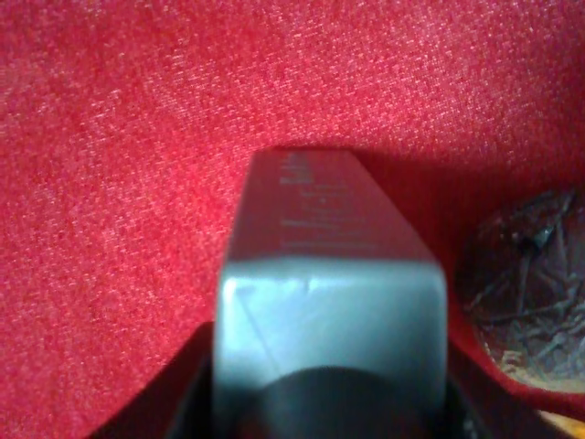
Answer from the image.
I'd like the distance from the camera to the point at (133, 85). No need to be exact. Answer in a sentence. Measured from the camera, the point at (133, 85) is 180 millimetres away.
How far does the point at (205, 209) lie from the point of view of this shot? No need to be exact. Answer in a sentence. Looking through the camera, the point at (205, 209) is about 190 millimetres away.
i need the depth for the point at (193, 22)
No need to be exact. Answer in a sentence. From the viewpoint of this photo, the point at (193, 22) is 175 millimetres away.
The point at (133, 85) is how far from the point at (239, 181)? No need to be exact. Answer in a sentence. Taking depth into account, the point at (239, 181) and the point at (133, 85) are 46 millimetres apart.
Estimate the camera's range to the point at (239, 181). No need to be exact. Answer in a sentence. The camera is separated from the point at (239, 181) by 188 millimetres.
Not the pixel distance, the real one: how far is the point at (251, 75) from the point at (36, 80)? No need to be exact. Reply in plain English. Straight-line distance, the point at (251, 75) to the point at (36, 80): 69 millimetres.
The point at (251, 75) is how far from the camera? No need to be exact. Answer in a sentence. The point at (251, 75) has a depth from the camera of 179 millimetres.
i need the depth for the point at (36, 80)
No need to be exact. Answer in a sentence. The distance from the camera to the point at (36, 80) is 180 millimetres.
